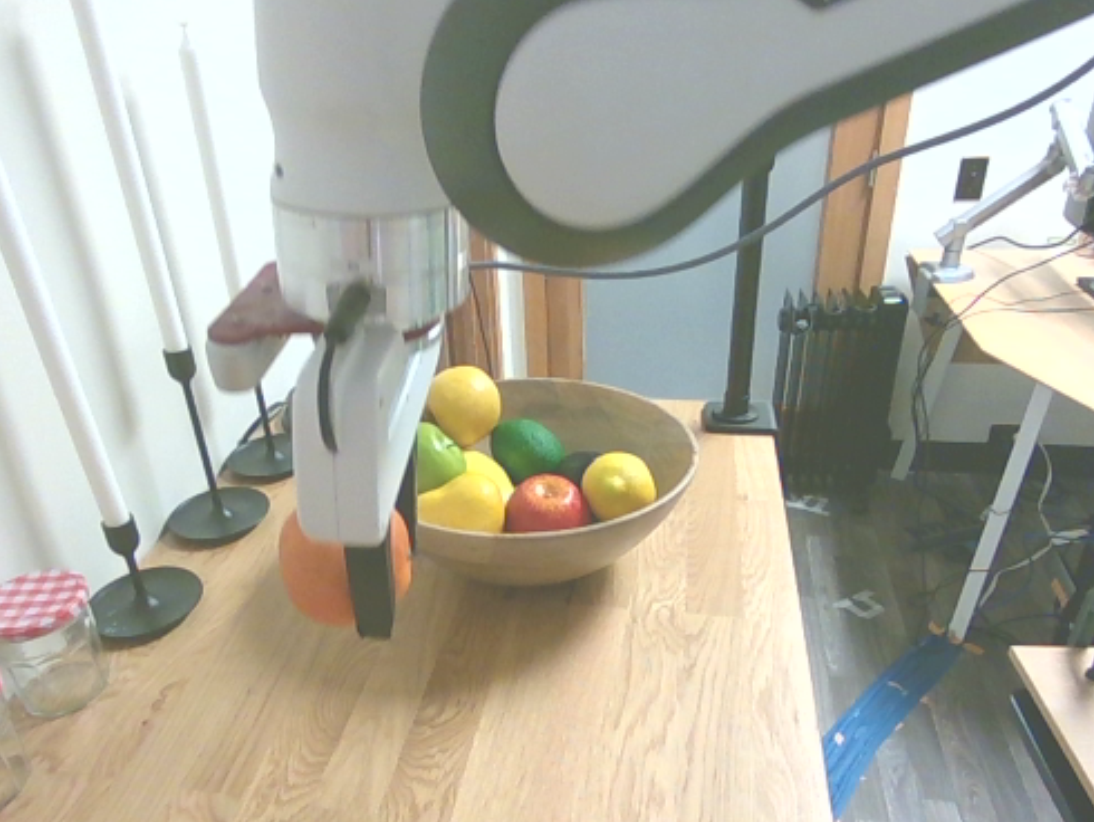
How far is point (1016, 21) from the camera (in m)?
0.256
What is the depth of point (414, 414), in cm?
44.0
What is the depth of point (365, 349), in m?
0.357
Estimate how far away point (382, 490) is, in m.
0.365
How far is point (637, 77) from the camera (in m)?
0.247
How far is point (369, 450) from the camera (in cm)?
34.9
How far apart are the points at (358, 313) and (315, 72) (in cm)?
9.0
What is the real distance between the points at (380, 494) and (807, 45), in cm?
21.7
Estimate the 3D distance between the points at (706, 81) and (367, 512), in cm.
20.1
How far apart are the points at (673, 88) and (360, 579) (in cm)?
28.7
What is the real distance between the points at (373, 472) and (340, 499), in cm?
1.9
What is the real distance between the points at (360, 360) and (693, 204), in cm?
14.0
